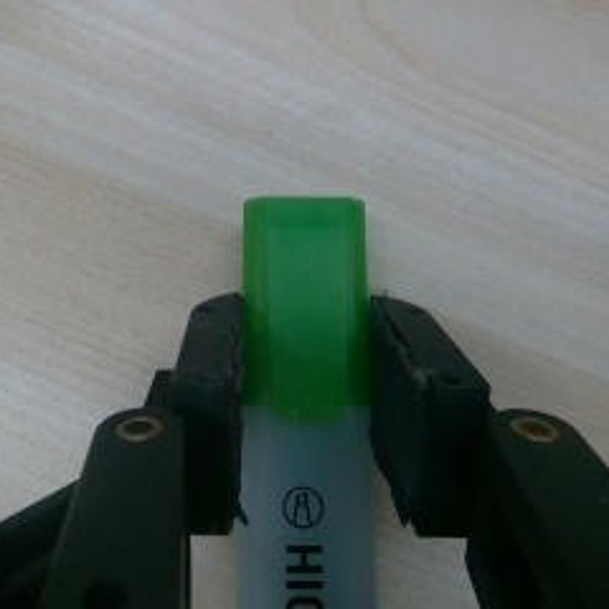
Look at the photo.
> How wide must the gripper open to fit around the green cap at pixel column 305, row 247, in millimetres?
Maybe 20 millimetres.
